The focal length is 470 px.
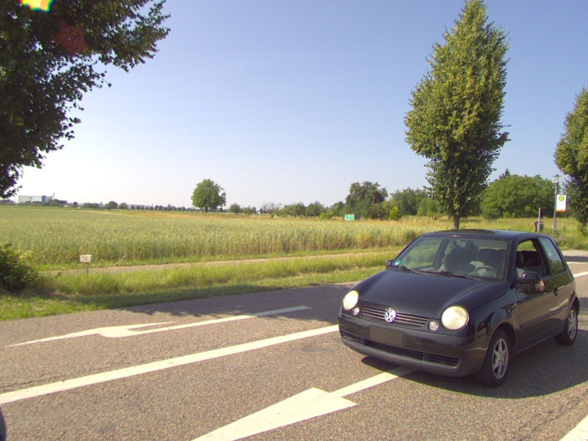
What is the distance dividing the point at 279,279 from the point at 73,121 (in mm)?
6510

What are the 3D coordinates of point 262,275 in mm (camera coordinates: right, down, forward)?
(-931, 1507, 13251)

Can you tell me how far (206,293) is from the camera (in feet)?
30.3

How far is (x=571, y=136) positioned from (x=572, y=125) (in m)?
0.77

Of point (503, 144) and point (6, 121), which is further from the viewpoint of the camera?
point (503, 144)

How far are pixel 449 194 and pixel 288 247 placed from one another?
7533 millimetres

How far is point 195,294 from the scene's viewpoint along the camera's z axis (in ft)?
29.9

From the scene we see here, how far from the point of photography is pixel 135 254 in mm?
16336

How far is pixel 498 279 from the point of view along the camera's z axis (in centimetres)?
484

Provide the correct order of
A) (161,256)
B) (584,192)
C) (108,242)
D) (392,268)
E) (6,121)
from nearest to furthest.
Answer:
(392,268), (6,121), (108,242), (161,256), (584,192)

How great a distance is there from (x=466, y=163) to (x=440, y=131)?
171 cm

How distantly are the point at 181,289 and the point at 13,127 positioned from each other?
14.3 feet

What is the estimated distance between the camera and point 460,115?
2036 centimetres

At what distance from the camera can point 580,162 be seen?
35.7 metres

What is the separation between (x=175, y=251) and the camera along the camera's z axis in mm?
17421

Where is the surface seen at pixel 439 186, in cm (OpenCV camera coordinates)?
(656, -150, 2190)

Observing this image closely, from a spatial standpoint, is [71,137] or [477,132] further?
[477,132]

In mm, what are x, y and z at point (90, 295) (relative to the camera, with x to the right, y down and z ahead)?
(-4199, 1500, 9267)

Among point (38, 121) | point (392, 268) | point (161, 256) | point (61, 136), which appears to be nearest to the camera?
point (392, 268)

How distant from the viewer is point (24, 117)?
8.34 metres

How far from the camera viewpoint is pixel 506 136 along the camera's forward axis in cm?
2206

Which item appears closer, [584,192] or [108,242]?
[108,242]

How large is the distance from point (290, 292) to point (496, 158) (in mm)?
15494
